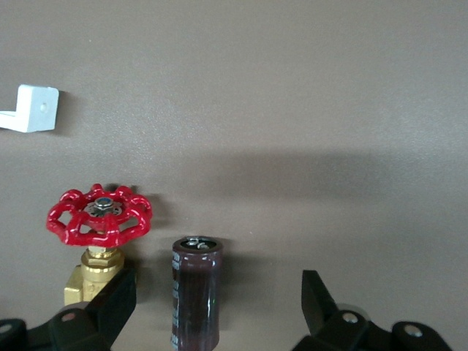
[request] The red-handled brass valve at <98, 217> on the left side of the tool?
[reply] Yes.
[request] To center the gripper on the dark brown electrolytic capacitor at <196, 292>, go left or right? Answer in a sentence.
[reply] Compared with the jaws, the dark brown electrolytic capacitor at <196, 292> is off to the left.
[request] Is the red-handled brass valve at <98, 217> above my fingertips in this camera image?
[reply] Yes.
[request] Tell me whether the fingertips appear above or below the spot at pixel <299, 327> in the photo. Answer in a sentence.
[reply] The fingertips appear above the spot at pixel <299, 327> in the photo.
